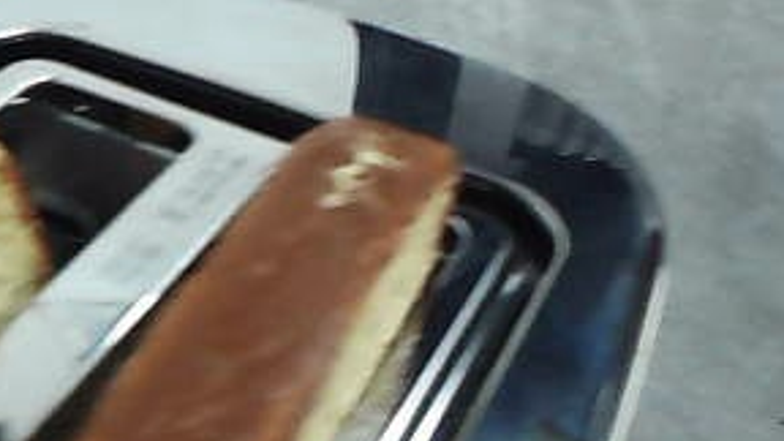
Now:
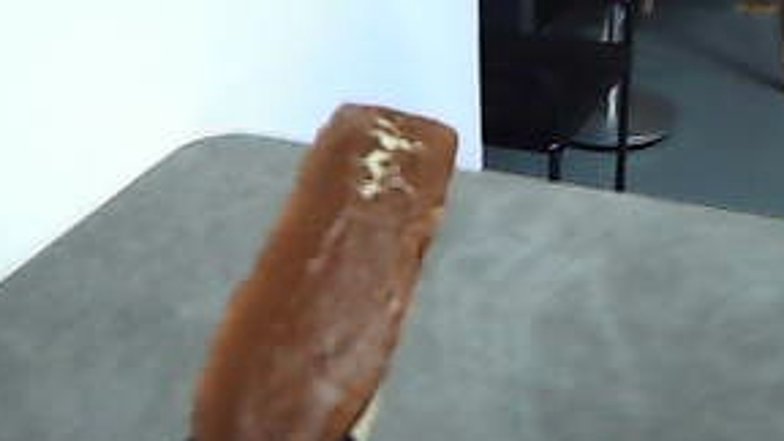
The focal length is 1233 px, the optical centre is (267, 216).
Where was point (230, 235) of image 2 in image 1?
out of view
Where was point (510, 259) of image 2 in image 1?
out of view
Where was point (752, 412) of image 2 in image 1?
out of view
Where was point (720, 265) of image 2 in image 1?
out of view
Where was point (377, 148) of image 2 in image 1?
moved
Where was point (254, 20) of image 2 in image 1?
out of view
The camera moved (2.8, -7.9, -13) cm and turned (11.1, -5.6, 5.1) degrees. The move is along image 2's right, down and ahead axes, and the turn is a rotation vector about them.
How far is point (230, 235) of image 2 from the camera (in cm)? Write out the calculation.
Match in image 1: out of view, so can't triangulate
Estimated depth ≈ 91.0 cm
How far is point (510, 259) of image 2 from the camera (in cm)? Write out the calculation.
Match in image 1: out of view, so can't triangulate
Estimated depth ≈ 84.0 cm
